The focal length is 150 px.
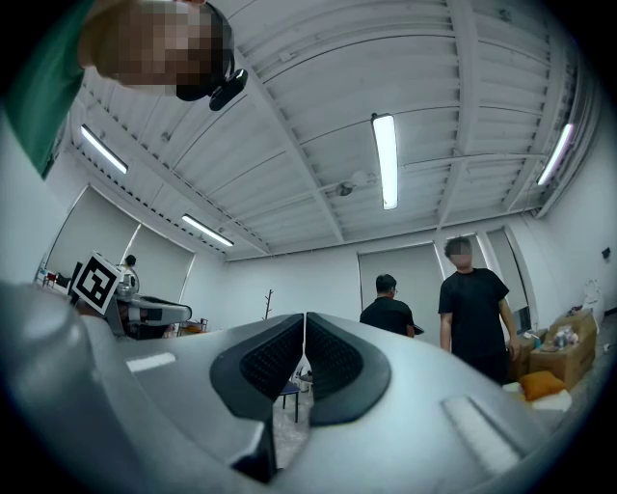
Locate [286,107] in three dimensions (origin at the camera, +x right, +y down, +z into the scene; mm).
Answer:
(-181, -1313, 1103)

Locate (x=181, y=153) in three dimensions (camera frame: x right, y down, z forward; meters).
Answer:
(-1.690, -1.218, 1.439)

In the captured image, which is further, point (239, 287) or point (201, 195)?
point (239, 287)

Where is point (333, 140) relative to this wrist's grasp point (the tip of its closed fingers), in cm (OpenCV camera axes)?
(30.7, -116.9, 127.2)

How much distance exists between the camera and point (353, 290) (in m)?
2.573

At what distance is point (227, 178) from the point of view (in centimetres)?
188.1

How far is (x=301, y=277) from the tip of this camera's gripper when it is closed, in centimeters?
312.1

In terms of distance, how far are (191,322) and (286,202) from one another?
385.3cm

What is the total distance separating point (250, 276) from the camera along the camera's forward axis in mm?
3784

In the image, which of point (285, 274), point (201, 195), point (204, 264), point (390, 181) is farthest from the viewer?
point (204, 264)

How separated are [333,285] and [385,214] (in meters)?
1.641

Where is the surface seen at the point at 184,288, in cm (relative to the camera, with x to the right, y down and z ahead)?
(-327.5, 124.8, 318.3)

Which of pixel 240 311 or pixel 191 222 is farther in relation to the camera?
pixel 240 311

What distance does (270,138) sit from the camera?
1387 millimetres

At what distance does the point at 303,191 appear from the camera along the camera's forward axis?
2071 mm

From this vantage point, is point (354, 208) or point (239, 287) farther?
point (239, 287)

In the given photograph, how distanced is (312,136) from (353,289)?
2.497 m

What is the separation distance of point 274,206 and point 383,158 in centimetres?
171.6

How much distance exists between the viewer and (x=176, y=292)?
3.041m

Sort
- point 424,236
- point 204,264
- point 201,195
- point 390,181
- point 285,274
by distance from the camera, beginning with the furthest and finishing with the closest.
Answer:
1. point 204,264
2. point 285,274
3. point 424,236
4. point 201,195
5. point 390,181

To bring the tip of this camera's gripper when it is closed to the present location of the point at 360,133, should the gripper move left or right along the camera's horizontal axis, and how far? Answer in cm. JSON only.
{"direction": "right", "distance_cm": 58.4}

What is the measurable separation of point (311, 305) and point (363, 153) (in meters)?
2.666

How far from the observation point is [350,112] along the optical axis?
1095 mm

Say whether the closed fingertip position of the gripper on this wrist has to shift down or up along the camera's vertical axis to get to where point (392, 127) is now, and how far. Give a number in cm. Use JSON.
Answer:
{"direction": "up", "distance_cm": 100.1}

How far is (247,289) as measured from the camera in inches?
141.68

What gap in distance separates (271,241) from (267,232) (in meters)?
0.409

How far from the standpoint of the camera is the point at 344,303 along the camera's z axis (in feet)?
8.282
